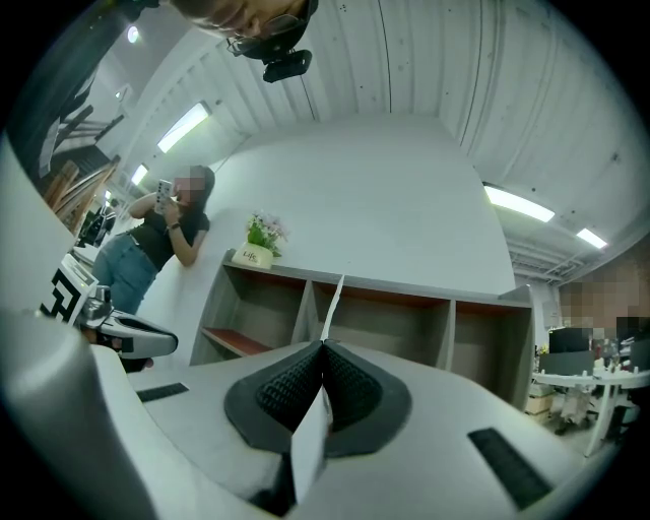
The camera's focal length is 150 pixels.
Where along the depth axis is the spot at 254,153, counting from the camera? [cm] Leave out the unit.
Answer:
113.7
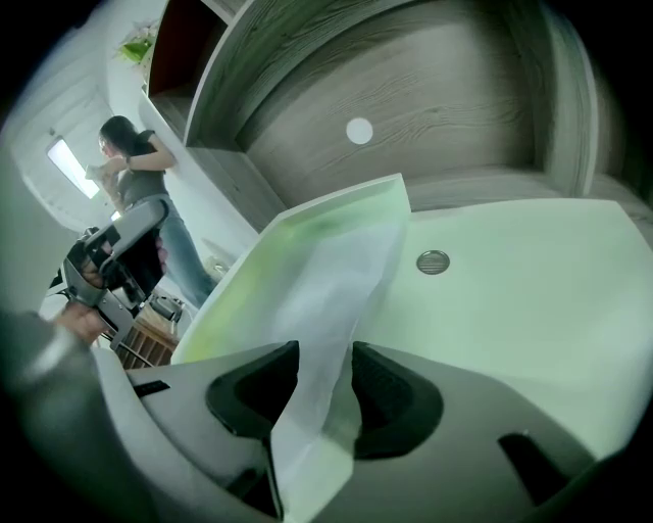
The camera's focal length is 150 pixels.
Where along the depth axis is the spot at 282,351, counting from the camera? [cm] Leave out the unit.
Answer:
8.8
